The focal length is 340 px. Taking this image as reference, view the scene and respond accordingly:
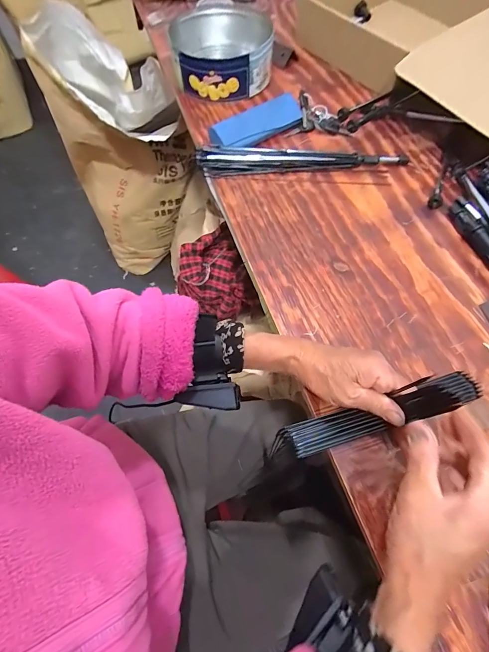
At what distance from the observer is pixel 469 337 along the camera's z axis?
423 mm

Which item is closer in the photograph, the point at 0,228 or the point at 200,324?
the point at 200,324

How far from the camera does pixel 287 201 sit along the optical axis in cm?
53.3

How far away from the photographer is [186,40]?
727mm

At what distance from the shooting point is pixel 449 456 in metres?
0.302

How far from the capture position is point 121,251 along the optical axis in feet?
4.519

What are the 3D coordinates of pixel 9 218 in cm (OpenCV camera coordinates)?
(-120.4, -55.0, 172.0)

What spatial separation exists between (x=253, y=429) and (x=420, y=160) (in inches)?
21.83

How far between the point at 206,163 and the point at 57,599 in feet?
1.803

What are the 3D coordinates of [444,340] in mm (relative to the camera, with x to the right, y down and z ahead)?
(252, 18, 422)

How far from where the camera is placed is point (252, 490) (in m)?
1.021

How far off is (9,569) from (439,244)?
0.572 metres

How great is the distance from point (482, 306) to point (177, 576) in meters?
0.506

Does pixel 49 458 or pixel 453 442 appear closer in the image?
pixel 49 458

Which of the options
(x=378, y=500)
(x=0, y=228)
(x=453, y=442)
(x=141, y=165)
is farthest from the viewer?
(x=0, y=228)

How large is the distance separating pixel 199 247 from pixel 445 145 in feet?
1.577

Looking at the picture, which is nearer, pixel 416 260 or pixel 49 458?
pixel 49 458

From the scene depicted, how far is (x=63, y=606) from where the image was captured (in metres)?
0.187

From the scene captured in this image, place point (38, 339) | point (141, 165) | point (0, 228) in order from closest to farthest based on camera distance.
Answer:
point (38, 339) < point (141, 165) < point (0, 228)

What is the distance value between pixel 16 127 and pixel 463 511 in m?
2.590

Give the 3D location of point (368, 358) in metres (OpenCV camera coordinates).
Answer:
(0.124, 0.032, 0.334)

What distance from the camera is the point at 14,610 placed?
6.52 inches

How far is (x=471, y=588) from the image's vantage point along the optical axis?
12.27 inches
